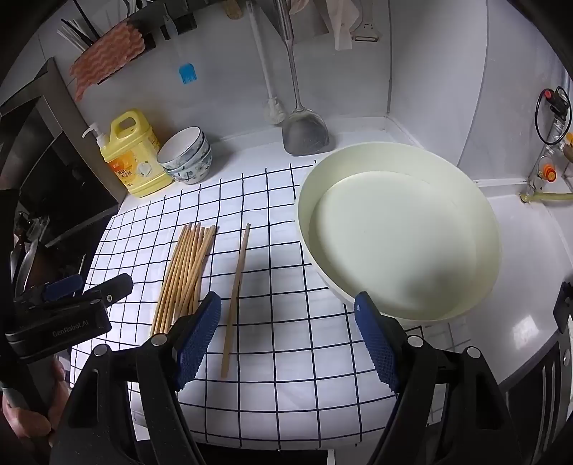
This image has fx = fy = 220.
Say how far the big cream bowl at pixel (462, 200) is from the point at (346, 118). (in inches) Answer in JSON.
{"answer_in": 12.9}
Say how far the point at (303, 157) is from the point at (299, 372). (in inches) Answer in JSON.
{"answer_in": 15.6}
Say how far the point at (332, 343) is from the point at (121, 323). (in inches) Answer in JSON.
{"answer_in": 14.1}
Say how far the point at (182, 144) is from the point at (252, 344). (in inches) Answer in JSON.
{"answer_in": 16.8}
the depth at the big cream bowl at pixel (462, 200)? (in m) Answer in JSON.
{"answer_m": 0.268}
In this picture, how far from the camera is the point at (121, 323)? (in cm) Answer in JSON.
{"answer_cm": 29.4}
